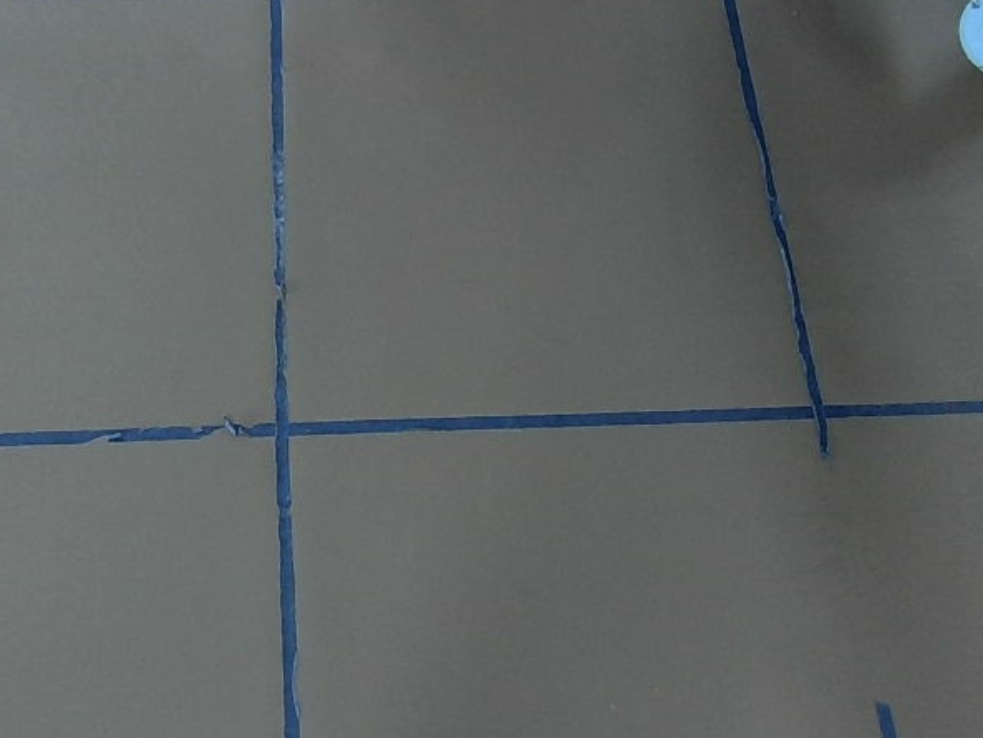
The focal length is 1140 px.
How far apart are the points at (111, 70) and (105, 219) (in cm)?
14.5
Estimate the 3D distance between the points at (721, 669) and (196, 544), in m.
0.370
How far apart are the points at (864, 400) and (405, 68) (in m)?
0.449
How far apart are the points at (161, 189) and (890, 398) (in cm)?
58.5
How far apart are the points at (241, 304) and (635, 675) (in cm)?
38.9
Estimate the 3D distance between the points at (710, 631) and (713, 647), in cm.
1.1
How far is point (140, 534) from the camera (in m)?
0.802
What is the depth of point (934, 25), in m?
1.013
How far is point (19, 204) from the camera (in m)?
0.897
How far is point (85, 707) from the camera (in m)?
0.755
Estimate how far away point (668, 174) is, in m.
0.937
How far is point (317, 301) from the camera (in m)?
0.878
